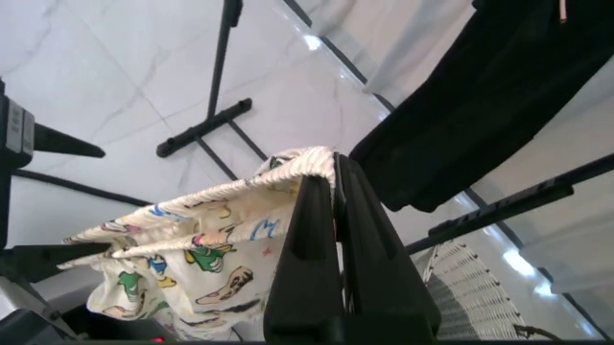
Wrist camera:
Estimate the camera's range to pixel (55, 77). 0.978 meters
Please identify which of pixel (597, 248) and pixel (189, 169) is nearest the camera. pixel (189, 169)
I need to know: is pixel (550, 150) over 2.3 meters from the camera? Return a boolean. false
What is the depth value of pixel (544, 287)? 1.370 meters
